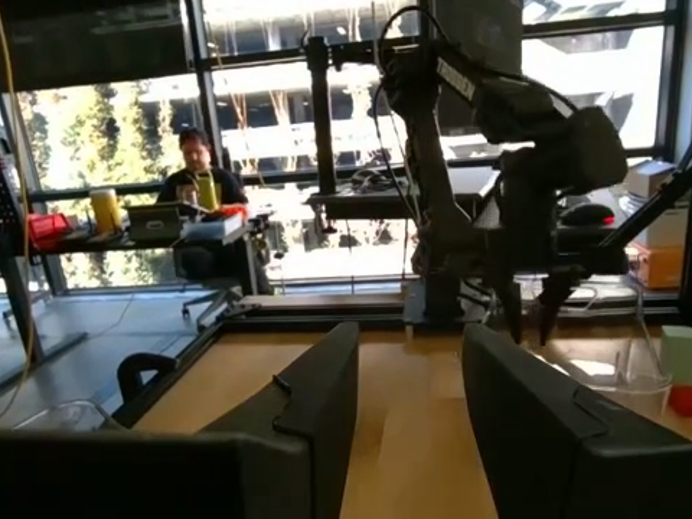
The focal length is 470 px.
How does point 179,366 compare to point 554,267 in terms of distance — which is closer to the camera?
point 554,267

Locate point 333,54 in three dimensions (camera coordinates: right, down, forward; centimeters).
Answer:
(-3.2, -55.7, 126.7)

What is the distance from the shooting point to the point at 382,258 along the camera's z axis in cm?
334.0

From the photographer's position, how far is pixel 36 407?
234.9 centimetres

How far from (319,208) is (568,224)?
63.9 centimetres

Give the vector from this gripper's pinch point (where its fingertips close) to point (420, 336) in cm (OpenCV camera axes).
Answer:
(10.2, 10.0, 61.4)

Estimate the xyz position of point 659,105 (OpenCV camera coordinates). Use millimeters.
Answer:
(2113, -1034, 3035)

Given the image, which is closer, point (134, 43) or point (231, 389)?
point (231, 389)

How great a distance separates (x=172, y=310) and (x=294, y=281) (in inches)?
36.60

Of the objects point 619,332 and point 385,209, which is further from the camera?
point 385,209

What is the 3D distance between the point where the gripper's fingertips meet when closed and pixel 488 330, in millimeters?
20

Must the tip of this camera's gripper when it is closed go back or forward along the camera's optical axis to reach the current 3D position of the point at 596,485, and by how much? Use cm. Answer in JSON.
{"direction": "back", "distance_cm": 5.7}

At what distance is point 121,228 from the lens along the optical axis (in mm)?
2303

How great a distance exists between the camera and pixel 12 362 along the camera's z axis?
287.7 cm

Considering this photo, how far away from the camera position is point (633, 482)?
0.149 feet

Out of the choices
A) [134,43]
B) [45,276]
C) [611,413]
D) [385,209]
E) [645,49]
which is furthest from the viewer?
[45,276]

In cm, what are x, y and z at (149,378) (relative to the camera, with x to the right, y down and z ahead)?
(-27.5, 16.7, 66.1)

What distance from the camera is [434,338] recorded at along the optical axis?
2.340 ft

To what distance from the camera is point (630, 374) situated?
55.8 centimetres

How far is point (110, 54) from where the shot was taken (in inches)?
129.79

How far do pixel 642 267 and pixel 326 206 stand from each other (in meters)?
2.50

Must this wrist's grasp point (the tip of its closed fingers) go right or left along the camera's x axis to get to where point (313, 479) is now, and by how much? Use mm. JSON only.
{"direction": "left", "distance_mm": 19}

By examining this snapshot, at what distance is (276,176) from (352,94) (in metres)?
0.81

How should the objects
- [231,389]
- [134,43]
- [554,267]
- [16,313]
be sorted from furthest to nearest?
[134,43] > [16,313] > [231,389] > [554,267]

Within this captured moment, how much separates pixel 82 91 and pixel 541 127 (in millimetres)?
3735

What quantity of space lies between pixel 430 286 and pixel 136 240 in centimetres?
176.9

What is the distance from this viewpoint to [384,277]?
11.033 ft
